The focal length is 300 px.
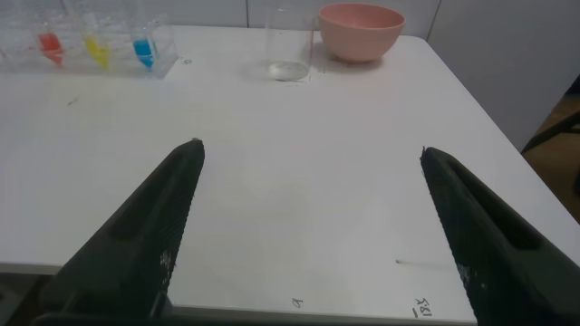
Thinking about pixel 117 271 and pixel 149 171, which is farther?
pixel 149 171

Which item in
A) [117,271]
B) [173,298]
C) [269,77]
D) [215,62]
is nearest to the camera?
[117,271]

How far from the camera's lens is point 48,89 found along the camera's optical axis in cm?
43.6

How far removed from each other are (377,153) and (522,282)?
283 mm

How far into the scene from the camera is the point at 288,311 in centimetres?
20.8

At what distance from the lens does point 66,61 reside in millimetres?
475

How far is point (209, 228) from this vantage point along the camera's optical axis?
258 mm

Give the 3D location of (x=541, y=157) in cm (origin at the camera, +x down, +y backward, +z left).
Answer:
(-4.1, -131.7, -114.8)

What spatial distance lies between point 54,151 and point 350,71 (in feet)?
1.43

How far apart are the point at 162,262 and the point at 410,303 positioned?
0.642 ft

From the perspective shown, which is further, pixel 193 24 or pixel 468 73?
pixel 468 73

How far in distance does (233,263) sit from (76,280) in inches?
7.01

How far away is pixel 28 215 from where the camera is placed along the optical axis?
0.867ft

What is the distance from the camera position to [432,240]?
0.840 feet

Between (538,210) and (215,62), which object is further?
(215,62)

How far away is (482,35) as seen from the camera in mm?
643

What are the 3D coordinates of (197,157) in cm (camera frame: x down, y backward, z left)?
(-0.3, -11.2, 3.5)

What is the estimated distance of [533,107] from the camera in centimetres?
76.2

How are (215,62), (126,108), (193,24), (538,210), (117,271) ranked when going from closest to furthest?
(117,271) < (538,210) < (126,108) < (215,62) < (193,24)

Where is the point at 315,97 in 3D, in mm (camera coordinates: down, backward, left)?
(-102, -434, -41)

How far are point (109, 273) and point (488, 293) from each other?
0.10 m

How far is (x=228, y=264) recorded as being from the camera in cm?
23.4

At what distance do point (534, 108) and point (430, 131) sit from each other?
2.004 ft
